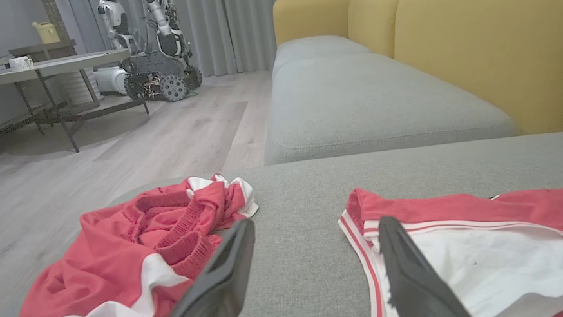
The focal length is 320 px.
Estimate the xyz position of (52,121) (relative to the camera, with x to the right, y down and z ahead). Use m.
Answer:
(-1.629, -0.257, 2.422)

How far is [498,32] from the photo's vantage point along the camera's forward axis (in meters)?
0.756

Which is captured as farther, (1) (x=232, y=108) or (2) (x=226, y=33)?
(2) (x=226, y=33)

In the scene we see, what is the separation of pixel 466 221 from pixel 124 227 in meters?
0.338

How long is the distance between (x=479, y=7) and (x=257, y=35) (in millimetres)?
3033

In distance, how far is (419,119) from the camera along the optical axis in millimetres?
665

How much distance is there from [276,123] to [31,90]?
231.8 centimetres

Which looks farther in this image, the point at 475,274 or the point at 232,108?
the point at 232,108

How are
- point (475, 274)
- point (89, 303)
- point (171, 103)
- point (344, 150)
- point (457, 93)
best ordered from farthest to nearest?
point (171, 103)
point (457, 93)
point (344, 150)
point (89, 303)
point (475, 274)

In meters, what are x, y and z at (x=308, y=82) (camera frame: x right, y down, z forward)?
(0.087, -0.239, 1.043)

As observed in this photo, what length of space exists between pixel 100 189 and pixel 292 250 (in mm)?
1359

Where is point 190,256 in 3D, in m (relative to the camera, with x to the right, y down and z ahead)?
(-0.076, 0.083, 0.266)

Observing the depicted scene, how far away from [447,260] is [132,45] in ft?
12.279

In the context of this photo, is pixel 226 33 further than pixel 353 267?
Yes

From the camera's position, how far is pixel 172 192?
15.53 inches

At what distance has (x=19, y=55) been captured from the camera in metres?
2.473

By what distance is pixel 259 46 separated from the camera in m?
3.674

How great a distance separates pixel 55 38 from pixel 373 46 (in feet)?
7.962

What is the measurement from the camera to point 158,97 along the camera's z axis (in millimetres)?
2899

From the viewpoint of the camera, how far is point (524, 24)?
0.669 m

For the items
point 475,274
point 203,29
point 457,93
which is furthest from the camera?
point 203,29

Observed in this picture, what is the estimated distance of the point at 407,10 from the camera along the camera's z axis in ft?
4.536

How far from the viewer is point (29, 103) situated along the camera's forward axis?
2.309m
